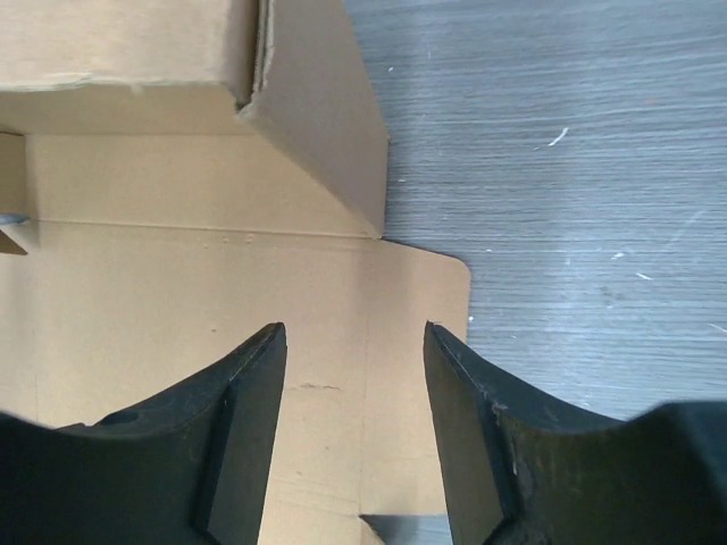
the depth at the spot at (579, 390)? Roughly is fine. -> Approximately 25 centimeters.
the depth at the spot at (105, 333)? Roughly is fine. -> Approximately 31 centimeters.
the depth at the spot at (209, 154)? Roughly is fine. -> Approximately 28 centimeters.
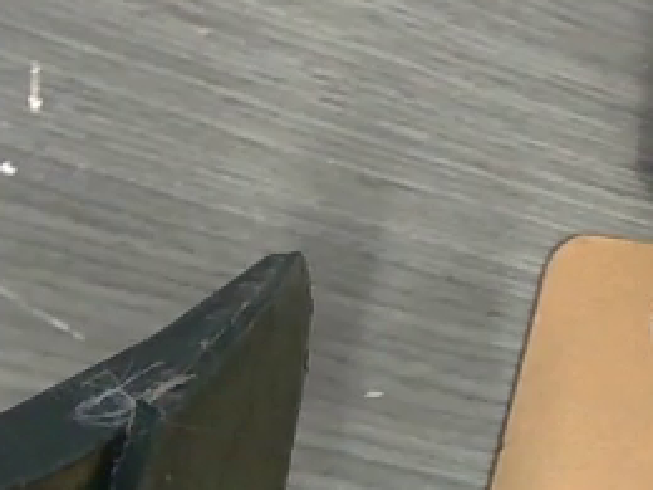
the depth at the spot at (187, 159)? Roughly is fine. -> Approximately 21 centimeters.
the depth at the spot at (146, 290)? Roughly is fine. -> Approximately 21 centimeters.
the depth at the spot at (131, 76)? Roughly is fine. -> Approximately 21 centimeters.
